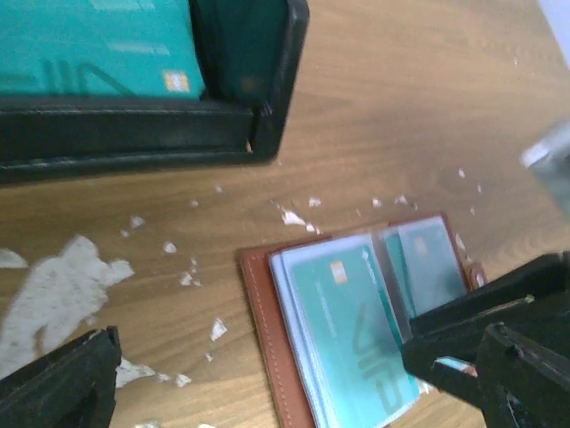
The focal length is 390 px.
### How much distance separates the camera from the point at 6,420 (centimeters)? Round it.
About 6 centimeters.

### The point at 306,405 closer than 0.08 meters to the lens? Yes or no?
No.

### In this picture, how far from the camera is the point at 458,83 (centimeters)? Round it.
About 35 centimeters.

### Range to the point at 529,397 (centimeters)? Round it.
About 7 centimeters.

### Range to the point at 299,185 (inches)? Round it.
About 9 inches.

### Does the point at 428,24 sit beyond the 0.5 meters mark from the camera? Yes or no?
No.

